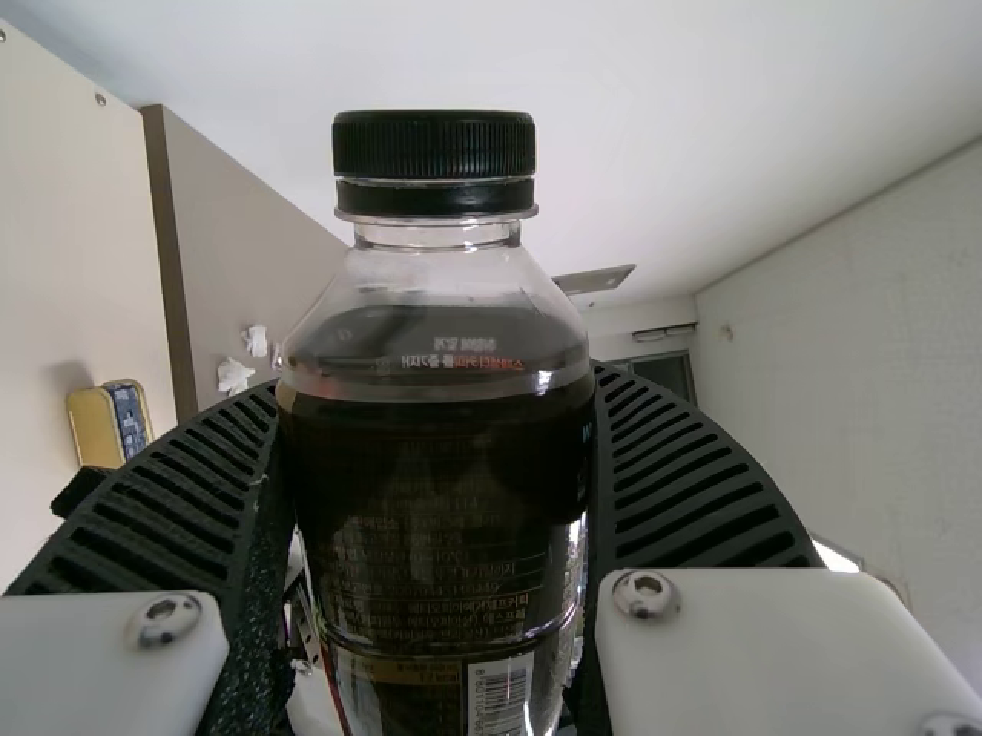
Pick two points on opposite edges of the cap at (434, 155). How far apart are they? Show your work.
Actual size ~ 1.6 cm
Opposite edges: (434, 111), (434, 215)
Size in pixels = 215 - 111 = 104 px
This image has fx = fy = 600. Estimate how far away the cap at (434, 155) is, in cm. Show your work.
Distance = focal length * actual size / size in pixels = 600 * 1.6 / 104 = 9.2 cm
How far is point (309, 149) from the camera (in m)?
0.93
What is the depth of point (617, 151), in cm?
113.0
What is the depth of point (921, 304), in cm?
165.3
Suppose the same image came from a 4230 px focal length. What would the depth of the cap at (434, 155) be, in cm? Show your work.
Distance = focal length * actual size / size in pixels = 4230 * 1.6 / 104 = 65.1 cm
